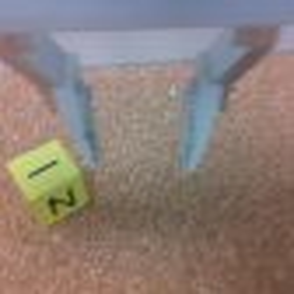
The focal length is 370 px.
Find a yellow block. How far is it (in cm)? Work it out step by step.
Pixel: (54, 183)
Edges: (33, 152), (69, 212)
Apparent size = sqrt((69 - 33)^2 + (212 - 152)^2) = 70 px
Real size: about 4.4 cm
Distance from the camera = focal length * real size / apparent size = 370 * 4.4 / 70 = 23.3 cm
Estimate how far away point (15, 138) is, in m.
0.280
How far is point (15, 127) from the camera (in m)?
0.286
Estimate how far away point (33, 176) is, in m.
0.220
